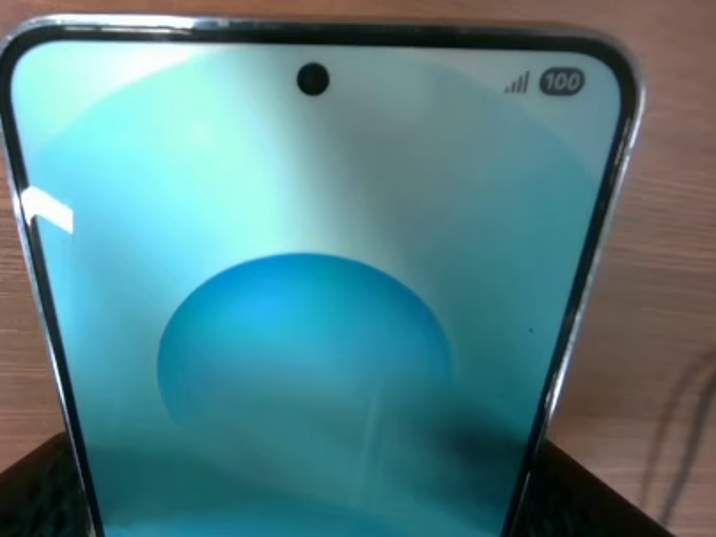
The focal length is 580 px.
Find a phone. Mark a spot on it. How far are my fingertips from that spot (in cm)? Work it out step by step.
Where the fingertips would meet: at (296, 467), depth ≈ 9.5 cm
Phone: at (314, 192), depth ≈ 6.7 cm
Forward = object depth − fingertip depth = 6.7 − 9.5 = -2.8 cm
Right of the fingertips ≈ 0.2 cm
Down from the fingertips ≈ -4.2 cm
Distance = √(forward² + right² + down²) = √((-2.8)² + 0.2² + (-4.2)²) = 5.1 cm
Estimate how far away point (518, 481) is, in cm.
8.7
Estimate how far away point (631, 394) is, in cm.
28.4
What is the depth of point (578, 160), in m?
0.065
